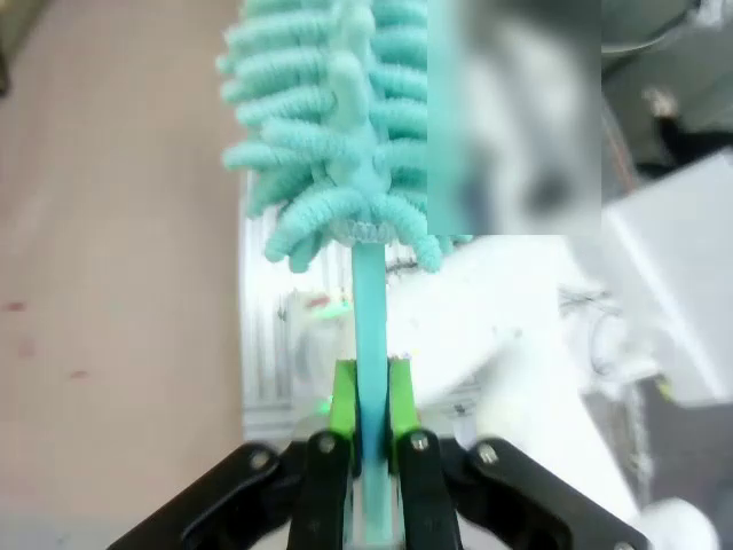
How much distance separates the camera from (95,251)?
1.454 feet

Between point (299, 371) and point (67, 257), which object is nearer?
point (67, 257)

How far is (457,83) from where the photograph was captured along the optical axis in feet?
0.302

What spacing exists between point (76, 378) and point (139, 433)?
0.099 metres

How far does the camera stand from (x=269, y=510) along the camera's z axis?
0.094m

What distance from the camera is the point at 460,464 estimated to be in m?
0.100

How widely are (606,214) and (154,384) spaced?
2.496ft

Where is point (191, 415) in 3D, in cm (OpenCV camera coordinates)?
(-20.7, 15.6, 44.0)

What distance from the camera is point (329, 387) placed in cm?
61.0

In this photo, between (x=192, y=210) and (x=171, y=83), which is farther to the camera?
(x=171, y=83)

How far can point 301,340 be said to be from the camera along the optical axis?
65.9 centimetres

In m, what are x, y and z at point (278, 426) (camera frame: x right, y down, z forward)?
(-0.142, 0.228, 0.618)

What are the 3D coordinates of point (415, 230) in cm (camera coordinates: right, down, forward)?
(1.2, -1.3, 10.5)

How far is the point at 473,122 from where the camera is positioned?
0.095m

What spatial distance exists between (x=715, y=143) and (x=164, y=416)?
6.224ft

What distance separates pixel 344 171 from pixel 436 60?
0.036m

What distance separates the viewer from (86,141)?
18.57 inches

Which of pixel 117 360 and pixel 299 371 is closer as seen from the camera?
pixel 117 360

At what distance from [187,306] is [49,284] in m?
0.185

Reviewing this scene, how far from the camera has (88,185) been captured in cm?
45.9

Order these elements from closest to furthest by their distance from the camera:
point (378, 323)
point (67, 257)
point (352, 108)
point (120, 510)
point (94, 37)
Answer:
1. point (352, 108)
2. point (378, 323)
3. point (120, 510)
4. point (67, 257)
5. point (94, 37)

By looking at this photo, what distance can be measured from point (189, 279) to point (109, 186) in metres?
0.176

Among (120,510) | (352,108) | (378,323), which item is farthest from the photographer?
(120,510)
